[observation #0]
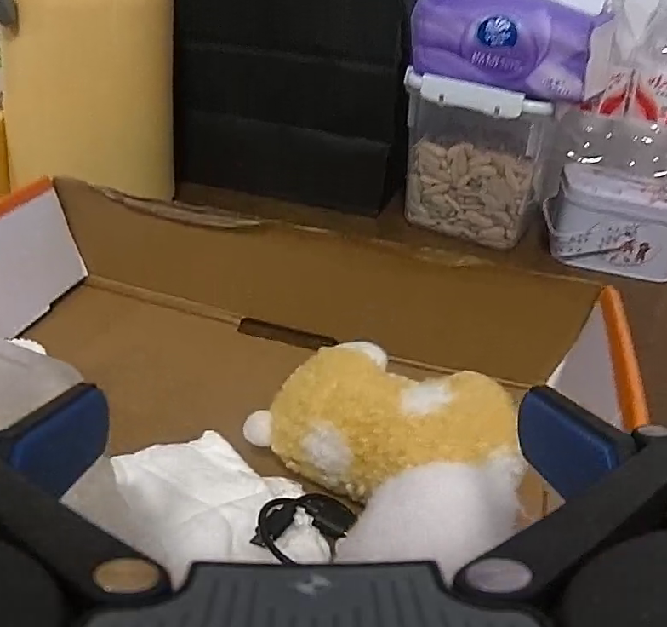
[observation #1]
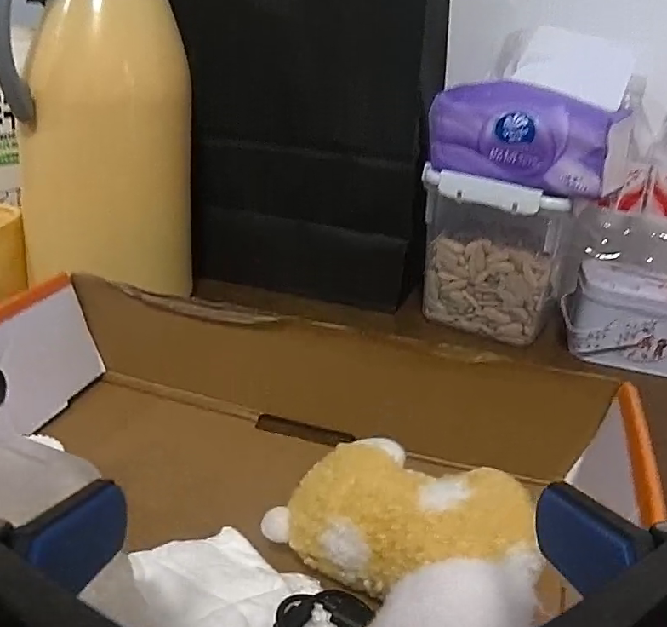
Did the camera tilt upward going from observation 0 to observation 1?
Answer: Yes.
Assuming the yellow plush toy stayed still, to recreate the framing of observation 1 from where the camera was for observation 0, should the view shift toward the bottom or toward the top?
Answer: Toward the top.
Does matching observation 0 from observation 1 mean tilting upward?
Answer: No.
